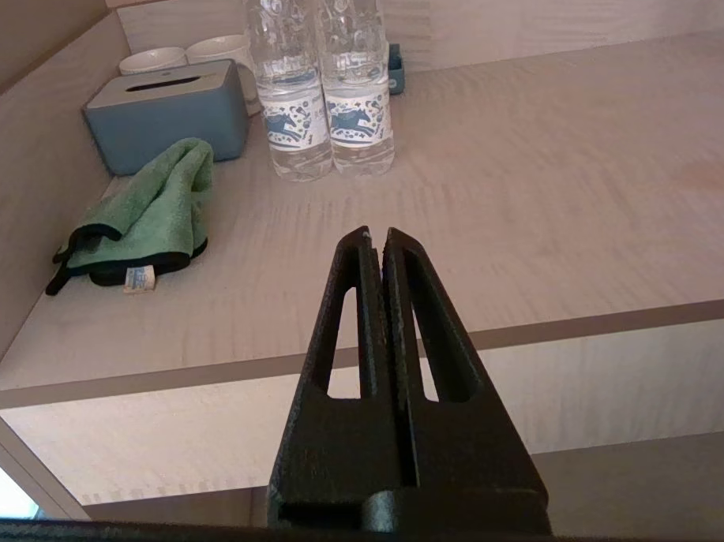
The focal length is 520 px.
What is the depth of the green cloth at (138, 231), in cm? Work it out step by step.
Physical size: about 8.0 cm
Edge pixels: (110, 196), (169, 271)
Size in pixels = sqrt((169 - 110)^2 + (271 - 196)^2) = 95 px
Depth = focal length * physical size / size in pixels = 520 * 8.0 / 95 = 43.8 cm
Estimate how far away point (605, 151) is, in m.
0.518
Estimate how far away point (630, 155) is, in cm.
50.3
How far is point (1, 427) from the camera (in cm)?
38.0
